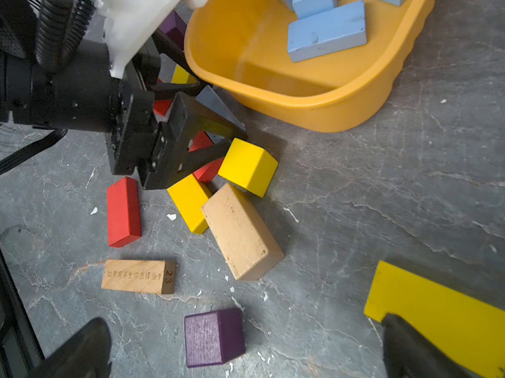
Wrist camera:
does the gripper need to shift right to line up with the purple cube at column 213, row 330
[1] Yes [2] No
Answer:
[2]
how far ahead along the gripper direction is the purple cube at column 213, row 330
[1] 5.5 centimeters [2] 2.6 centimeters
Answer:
[1]
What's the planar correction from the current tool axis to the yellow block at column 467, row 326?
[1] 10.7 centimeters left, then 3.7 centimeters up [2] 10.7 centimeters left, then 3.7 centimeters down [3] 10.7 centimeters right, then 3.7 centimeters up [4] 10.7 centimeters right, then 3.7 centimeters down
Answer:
[4]
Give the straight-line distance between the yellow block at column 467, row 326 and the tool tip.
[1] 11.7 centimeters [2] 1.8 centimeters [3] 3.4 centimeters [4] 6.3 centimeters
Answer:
[1]
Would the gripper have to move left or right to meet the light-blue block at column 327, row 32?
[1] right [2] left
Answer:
[1]
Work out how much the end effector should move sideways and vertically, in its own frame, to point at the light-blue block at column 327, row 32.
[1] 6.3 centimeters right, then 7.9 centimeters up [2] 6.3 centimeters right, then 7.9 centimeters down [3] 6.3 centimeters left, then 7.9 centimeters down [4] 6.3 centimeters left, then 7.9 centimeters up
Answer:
[1]
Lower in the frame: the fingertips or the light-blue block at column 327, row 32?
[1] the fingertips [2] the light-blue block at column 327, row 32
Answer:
[1]
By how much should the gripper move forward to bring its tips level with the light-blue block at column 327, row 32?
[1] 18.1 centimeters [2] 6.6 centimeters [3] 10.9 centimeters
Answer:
[1]
